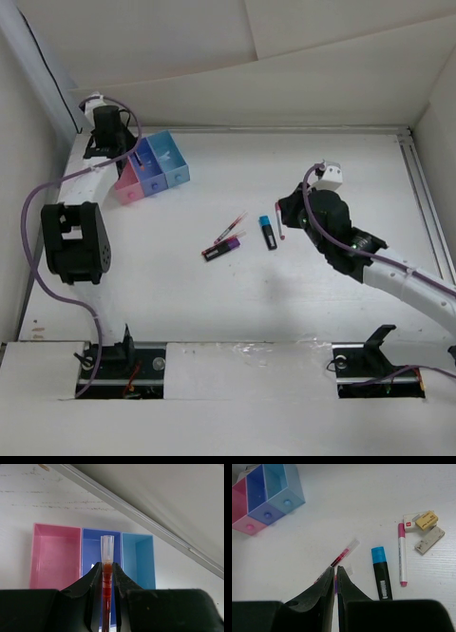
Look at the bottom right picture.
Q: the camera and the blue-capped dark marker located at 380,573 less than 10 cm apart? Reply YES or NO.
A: NO
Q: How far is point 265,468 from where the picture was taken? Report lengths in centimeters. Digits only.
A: 51.6
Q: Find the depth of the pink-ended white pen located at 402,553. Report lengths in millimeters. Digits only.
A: 329
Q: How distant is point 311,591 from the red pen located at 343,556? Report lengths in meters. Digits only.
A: 0.297
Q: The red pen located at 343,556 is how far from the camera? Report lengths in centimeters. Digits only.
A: 38.8
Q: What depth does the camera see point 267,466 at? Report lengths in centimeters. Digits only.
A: 53.1
